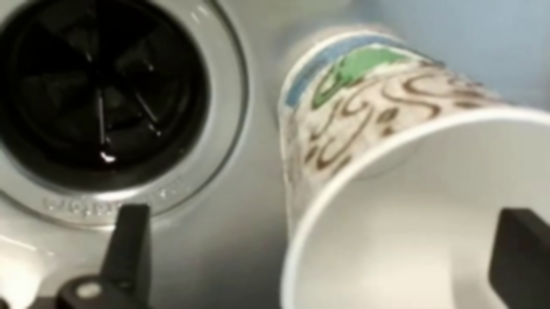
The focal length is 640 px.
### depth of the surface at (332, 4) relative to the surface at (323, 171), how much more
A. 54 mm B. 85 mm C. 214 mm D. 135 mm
B

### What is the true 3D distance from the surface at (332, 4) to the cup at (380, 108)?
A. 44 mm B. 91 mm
B

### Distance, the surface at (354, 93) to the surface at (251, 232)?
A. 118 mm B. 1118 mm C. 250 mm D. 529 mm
A

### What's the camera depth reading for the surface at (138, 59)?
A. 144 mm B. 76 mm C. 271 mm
C

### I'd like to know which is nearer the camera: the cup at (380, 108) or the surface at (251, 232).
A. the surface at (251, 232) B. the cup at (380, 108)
B

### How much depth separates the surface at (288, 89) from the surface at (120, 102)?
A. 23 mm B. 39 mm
B

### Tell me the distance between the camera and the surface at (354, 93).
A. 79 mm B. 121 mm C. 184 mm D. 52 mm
C

